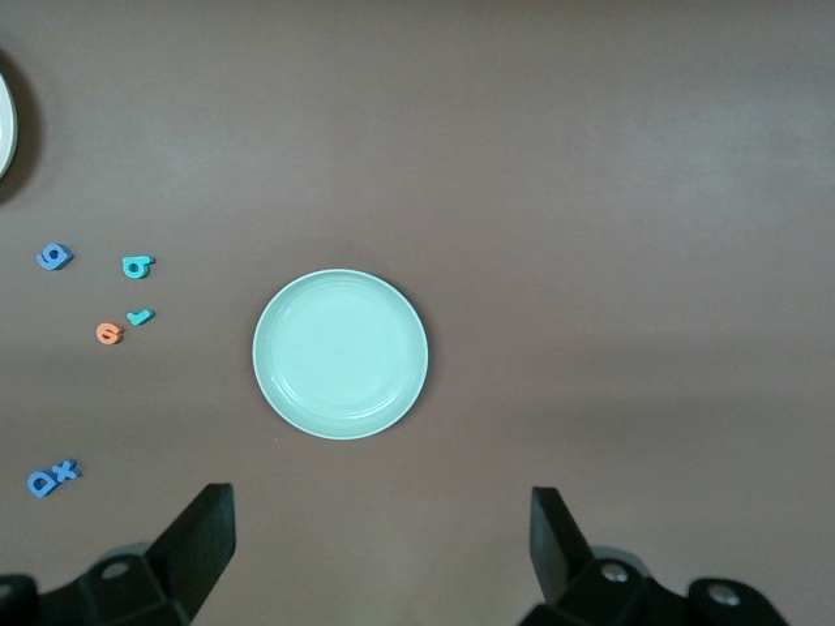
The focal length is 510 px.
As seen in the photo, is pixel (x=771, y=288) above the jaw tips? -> yes
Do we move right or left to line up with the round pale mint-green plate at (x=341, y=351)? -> left
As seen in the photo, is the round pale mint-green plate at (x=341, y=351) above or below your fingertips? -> above
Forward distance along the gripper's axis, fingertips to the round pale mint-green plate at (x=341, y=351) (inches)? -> 16.9
